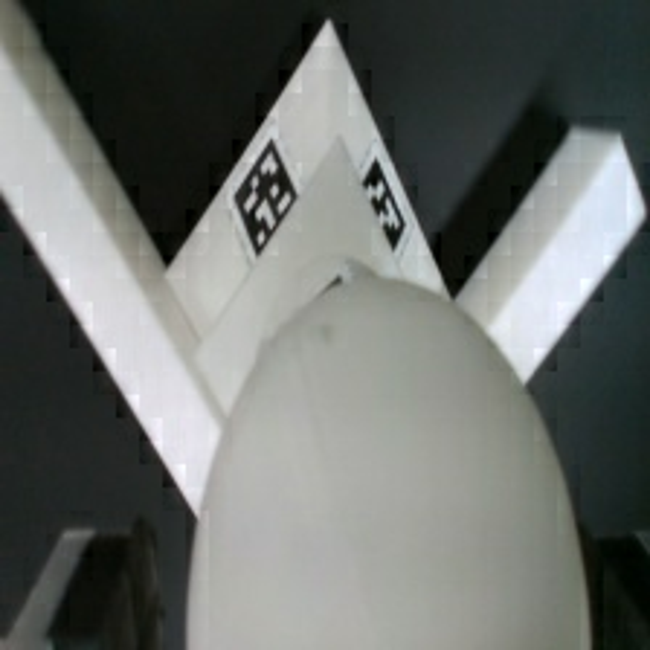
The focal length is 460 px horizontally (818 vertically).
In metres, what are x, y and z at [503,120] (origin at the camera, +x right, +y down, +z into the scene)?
(0.072, -0.047, 0.192)

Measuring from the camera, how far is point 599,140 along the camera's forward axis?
17.6 centimetres

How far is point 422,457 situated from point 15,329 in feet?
0.627

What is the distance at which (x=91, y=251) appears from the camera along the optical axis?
0.155 meters

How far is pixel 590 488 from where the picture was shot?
0.223m

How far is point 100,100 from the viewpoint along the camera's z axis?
177 mm

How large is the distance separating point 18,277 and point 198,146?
0.256 feet

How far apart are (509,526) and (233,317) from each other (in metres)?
0.091

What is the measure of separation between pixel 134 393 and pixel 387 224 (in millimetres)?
99

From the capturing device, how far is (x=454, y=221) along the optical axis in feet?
0.644

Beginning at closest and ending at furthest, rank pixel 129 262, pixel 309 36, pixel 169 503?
1. pixel 129 262
2. pixel 309 36
3. pixel 169 503

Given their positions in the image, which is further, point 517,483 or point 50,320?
point 50,320

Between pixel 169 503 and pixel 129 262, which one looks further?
pixel 169 503

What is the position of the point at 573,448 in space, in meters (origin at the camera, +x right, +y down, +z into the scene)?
(0.116, 0.034, 0.219)

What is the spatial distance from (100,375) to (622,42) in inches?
9.13

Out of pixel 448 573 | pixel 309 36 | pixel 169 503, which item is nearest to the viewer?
pixel 448 573

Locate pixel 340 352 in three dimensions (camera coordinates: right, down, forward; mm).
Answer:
(2, 2, 61)

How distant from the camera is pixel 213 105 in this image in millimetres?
181

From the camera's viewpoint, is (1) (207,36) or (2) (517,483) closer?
(2) (517,483)

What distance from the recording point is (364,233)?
0.428 feet

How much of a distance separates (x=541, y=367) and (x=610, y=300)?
3.5cm

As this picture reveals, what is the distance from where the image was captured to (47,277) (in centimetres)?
18.5

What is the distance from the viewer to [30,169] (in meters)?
0.149
